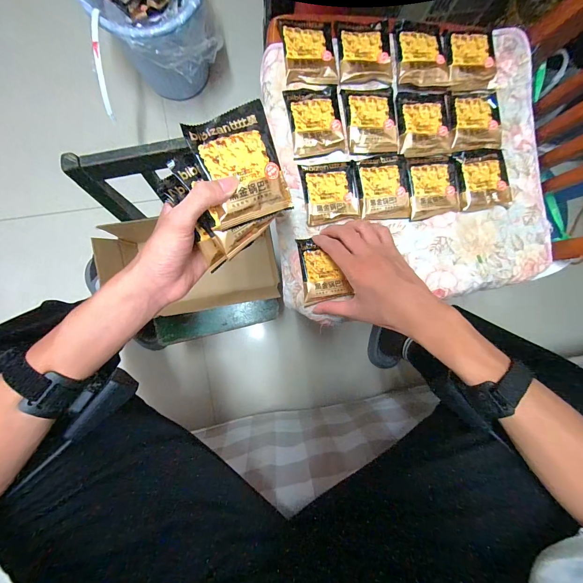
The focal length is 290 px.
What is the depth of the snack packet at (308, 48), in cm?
39.7
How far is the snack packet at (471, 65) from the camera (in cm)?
42.4
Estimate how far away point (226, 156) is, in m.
0.26
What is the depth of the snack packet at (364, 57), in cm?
41.1
